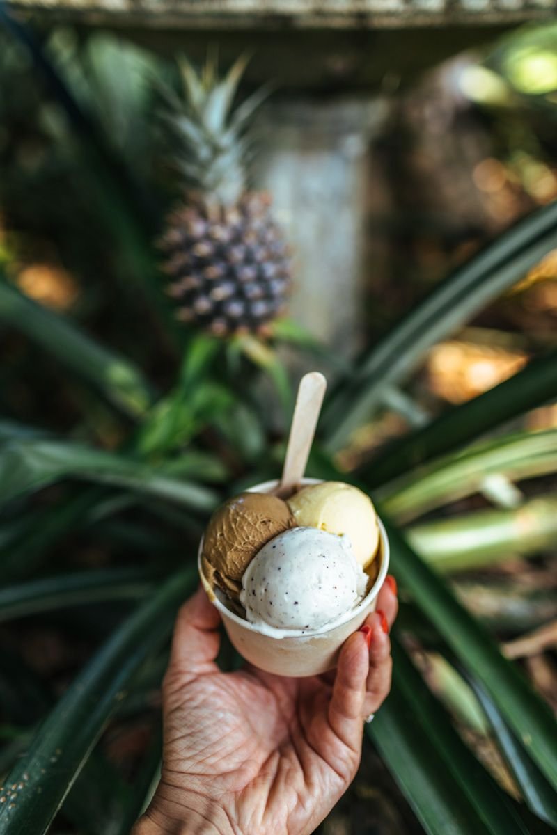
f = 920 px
What's the camera depth reading for the wooden spoon? Report lengths in cm. Leave out the unit. 47.3
Tell me how far into the scene pixel <171, 712> sits, measured from the camera. Report lengths in cm. Leave out the unit. 47.3
i need the depth for the brown ice cream scoop at <241, 537>
Report lengths in cm. Leave out the unit. 45.0
